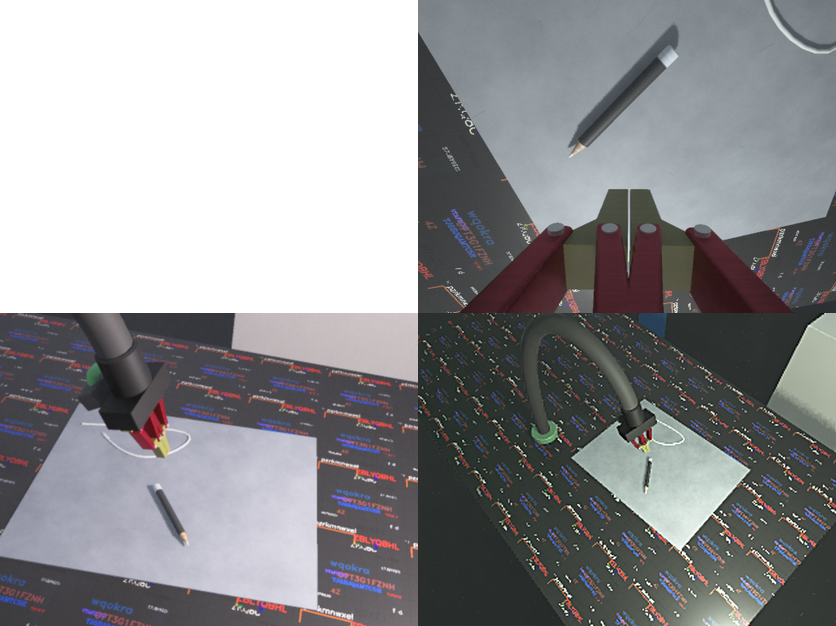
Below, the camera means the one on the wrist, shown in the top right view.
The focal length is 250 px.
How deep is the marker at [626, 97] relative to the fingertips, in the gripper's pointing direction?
About 0.118 meters, forward only.
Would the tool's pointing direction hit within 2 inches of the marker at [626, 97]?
yes
